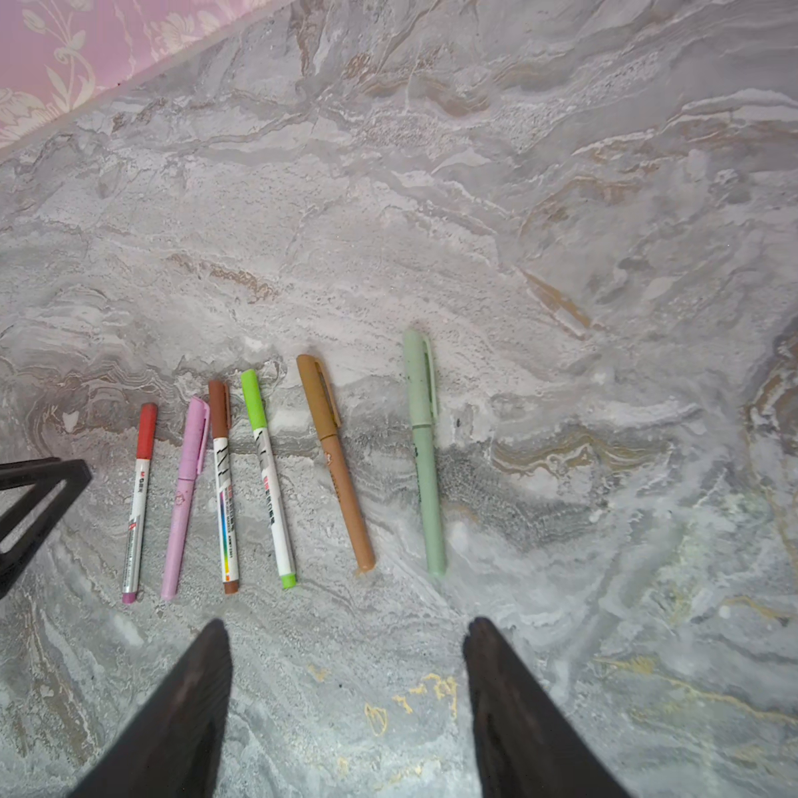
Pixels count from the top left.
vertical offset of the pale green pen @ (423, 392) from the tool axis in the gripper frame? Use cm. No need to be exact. down: 3 cm
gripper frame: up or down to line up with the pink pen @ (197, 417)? down
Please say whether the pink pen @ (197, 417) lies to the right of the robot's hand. no
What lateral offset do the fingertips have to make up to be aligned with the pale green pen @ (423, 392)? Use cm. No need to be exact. right: 5 cm
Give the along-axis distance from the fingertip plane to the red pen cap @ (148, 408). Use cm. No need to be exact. 26 cm
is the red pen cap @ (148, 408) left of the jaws yes
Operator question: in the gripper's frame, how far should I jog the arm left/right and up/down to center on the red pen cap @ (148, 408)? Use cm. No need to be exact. left: 16 cm; down: 9 cm
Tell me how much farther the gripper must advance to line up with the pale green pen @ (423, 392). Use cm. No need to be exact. 18 cm
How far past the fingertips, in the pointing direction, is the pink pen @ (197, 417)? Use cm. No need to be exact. 23 cm
